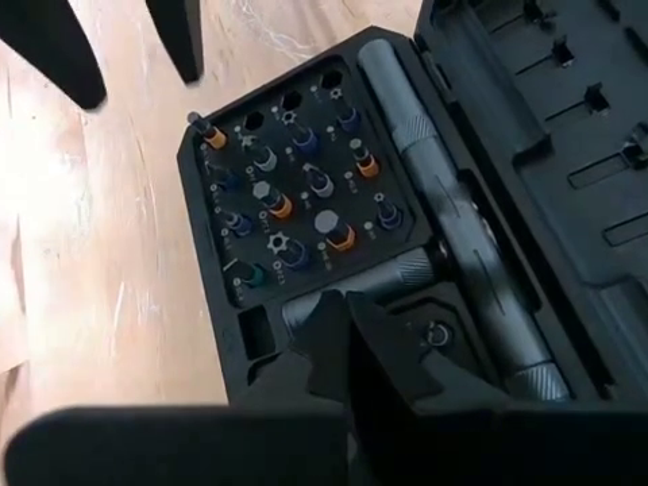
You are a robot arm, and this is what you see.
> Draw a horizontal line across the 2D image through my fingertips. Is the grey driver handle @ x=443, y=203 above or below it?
above
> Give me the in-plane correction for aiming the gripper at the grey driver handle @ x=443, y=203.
2.8 cm to the right, 2.3 cm up
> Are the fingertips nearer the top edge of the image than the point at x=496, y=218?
no
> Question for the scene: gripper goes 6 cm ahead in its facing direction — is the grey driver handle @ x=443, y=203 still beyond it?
no
